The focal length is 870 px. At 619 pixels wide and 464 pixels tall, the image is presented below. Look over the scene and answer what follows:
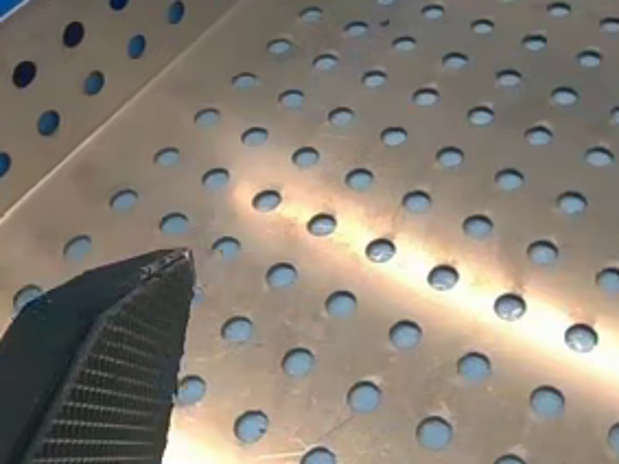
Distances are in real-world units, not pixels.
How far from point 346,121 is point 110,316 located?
155 millimetres

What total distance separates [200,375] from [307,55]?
0.327 feet

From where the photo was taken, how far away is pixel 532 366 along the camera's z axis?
177mm

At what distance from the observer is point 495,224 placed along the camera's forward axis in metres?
0.199

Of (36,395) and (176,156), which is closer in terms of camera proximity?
(36,395)

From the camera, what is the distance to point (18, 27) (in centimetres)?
19.5

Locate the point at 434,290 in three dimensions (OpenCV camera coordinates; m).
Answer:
(0.028, 0.013, 0.191)

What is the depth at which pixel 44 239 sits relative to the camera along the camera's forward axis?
21.5 cm

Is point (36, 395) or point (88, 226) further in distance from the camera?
point (88, 226)

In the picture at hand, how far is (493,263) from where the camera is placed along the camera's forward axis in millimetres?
193

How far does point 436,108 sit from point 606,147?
4.5 centimetres

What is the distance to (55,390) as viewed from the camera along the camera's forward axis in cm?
7.0

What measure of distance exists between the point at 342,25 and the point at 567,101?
0.070 m

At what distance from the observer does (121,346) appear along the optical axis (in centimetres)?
8.2

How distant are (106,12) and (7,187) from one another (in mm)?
49

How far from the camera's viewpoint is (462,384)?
0.178 metres

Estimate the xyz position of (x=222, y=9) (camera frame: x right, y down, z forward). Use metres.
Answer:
(-0.025, -0.066, 0.254)

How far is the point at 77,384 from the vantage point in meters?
0.071

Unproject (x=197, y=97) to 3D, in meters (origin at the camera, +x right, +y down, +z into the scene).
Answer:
(-0.030, -0.037, 0.238)

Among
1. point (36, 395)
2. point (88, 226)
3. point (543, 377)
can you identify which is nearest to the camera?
point (36, 395)

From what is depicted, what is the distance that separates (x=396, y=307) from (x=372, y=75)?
2.98 inches

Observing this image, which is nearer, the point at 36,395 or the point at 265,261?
the point at 36,395

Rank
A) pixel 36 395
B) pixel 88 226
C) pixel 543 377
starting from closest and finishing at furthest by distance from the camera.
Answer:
pixel 36 395 → pixel 543 377 → pixel 88 226
